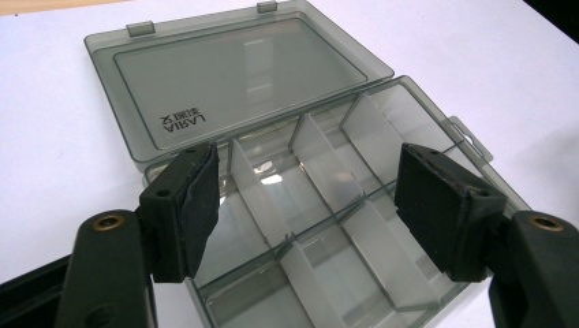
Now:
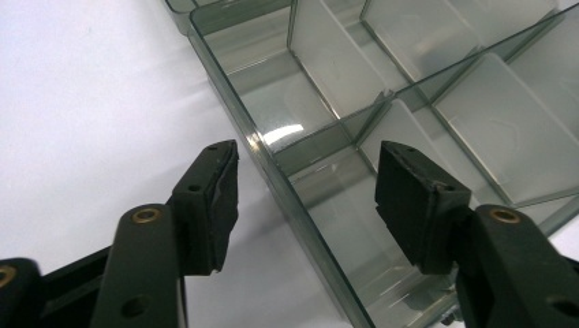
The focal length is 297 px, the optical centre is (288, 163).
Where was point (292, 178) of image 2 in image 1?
[220, 292]
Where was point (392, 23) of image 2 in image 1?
[309, 159]
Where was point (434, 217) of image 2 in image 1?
on the gripper
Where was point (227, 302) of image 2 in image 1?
out of view
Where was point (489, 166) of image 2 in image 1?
[380, 275]
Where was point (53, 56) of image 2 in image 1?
[25, 179]
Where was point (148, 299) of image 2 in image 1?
on the gripper
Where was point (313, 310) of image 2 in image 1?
out of view
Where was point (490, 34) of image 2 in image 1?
[384, 167]
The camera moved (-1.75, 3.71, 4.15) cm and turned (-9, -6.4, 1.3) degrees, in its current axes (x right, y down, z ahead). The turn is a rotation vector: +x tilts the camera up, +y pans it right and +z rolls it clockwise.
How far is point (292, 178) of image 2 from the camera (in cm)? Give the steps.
In image 1: (220, 292)
Lens distortion: small
Without the rotation = (220, 292) rotated by (9, 6.4, -1.3) degrees = (259, 239)
Parallax in y = 239 - 178 = 61 px
Pixels from centre = 239 - 163 = 76 px
Depth = (focal length * move down - pixels from centre * move ahead) / parallax = (297 * 3.71 - 76 * 4.15) / 61 = (1101.87 - 315.4) / 61 = 786.47 / 61 = 12.9 cm
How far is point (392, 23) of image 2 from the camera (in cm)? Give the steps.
In image 1: (309, 159)
Lens distortion: small
Without the rotation = (309, 159) rotated by (9, 6.4, -1.3) degrees = (343, 111)
Parallax in y = 111 - 23 = 88 px
Pixels from centre = 111 - 163 = -52 px
Depth = (focal length * move down - pixels from centre * move ahead) / parallax = (297 * 3.71 - (-52) * 4.15) / 88 = (1101.87 - (-215.8)) / 88 = 1317.67 / 88 = 15.0 cm
